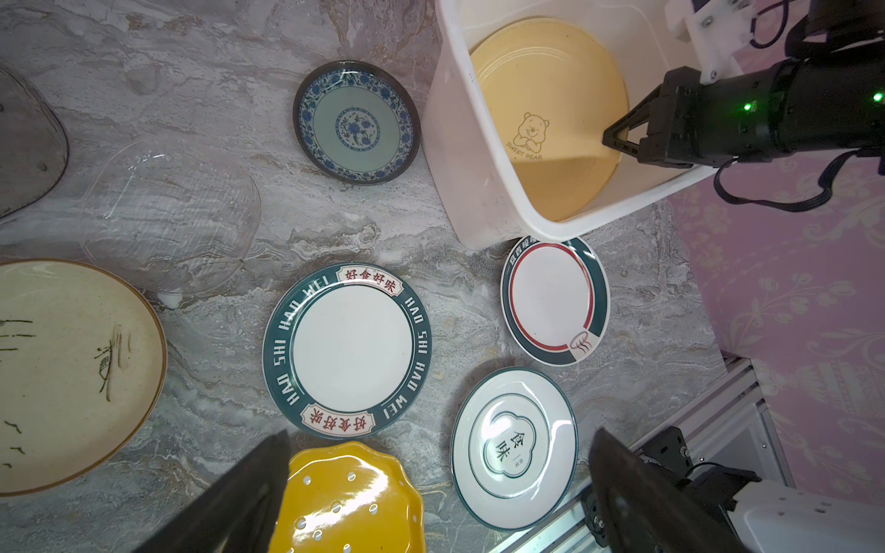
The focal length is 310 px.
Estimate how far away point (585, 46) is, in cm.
35.1
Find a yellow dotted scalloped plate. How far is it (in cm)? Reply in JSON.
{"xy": [351, 508], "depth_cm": 33.7}
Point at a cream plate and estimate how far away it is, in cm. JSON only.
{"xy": [81, 332], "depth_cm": 28.7}
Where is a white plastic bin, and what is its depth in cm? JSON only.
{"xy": [490, 210], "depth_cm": 30.2}
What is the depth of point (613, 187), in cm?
35.1
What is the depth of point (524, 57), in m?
0.34
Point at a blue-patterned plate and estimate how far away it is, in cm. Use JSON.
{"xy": [355, 114], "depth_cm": 39.5}
